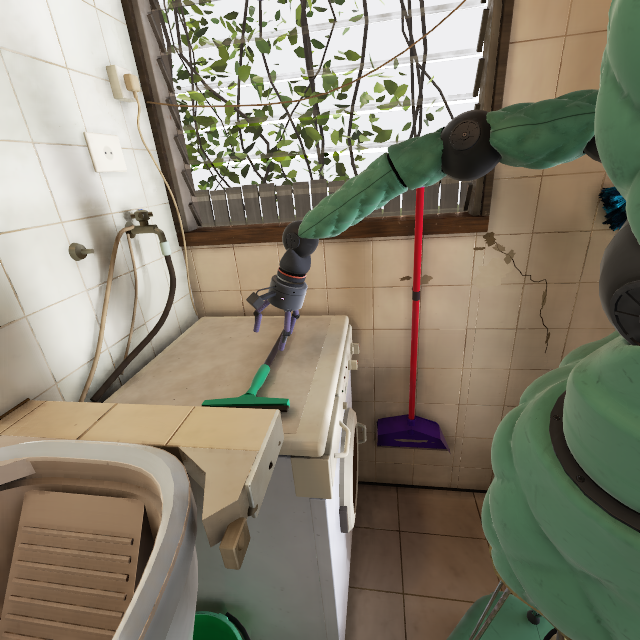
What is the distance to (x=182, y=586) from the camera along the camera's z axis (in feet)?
1.213

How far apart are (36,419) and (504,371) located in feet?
4.089

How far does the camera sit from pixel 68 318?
73.6 cm

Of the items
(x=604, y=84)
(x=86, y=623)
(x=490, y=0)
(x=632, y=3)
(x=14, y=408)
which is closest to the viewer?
(x=632, y=3)

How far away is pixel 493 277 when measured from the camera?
41.04 inches

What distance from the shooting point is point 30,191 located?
0.658 m

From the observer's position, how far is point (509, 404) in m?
1.210

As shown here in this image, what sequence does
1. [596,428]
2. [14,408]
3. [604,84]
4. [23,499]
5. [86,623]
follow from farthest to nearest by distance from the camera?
1. [14,408]
2. [23,499]
3. [86,623]
4. [596,428]
5. [604,84]

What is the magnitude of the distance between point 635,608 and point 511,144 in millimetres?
524

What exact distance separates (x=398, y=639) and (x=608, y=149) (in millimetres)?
1280

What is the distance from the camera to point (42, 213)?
2.234 feet

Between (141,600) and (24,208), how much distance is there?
0.692 metres

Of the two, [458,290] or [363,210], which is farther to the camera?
[458,290]

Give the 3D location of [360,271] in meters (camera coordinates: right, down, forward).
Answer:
(0.129, -0.154, 1.098)

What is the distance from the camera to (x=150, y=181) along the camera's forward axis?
100.5 cm

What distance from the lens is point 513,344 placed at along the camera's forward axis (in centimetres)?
112.0

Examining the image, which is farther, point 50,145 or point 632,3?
point 50,145

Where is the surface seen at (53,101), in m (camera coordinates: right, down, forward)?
(-0.545, -0.447, 0.706)

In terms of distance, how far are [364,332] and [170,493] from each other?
85.1 centimetres

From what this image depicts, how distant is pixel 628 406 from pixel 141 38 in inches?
50.13

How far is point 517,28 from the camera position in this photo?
0.805 m

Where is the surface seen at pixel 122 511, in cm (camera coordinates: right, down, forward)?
(-27.8, 26.9, 48.5)

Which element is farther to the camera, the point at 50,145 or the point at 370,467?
the point at 370,467
